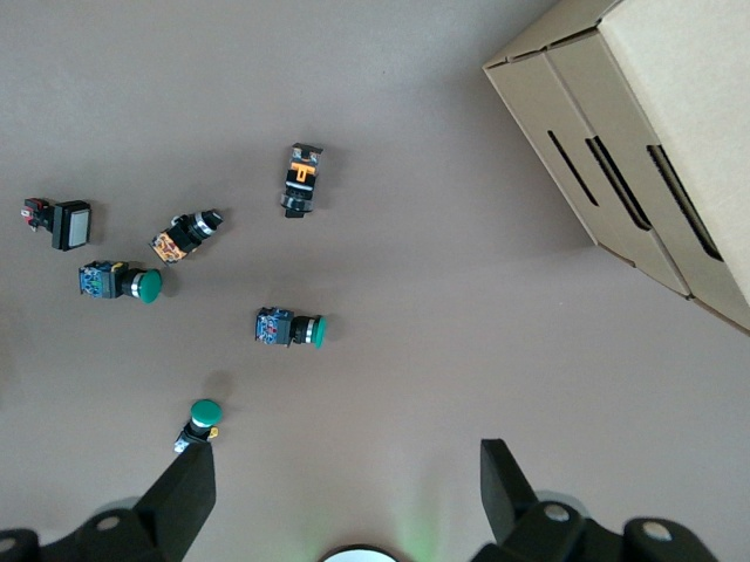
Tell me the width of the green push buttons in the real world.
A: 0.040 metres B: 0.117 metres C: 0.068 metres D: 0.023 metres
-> A
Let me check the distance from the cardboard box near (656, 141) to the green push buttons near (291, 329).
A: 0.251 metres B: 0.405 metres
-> B
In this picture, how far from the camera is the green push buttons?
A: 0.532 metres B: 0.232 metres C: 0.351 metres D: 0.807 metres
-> A
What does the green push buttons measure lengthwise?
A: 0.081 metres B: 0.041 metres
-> A
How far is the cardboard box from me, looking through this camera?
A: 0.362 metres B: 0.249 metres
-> B
